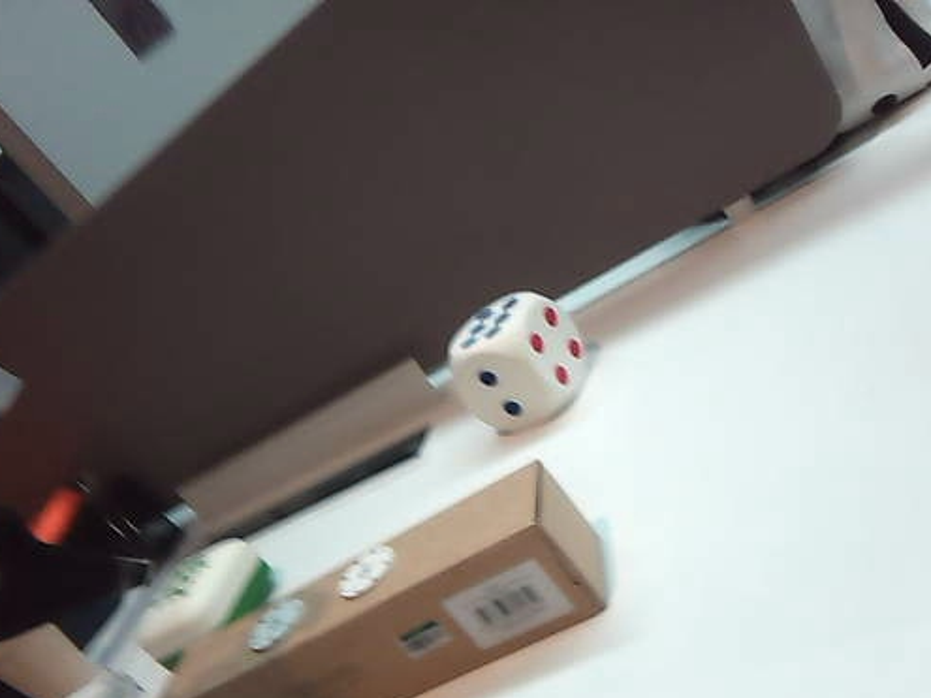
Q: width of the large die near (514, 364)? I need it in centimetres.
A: Around 11.1 centimetres across.
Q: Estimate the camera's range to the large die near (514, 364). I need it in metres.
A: I'd say 0.644 metres.
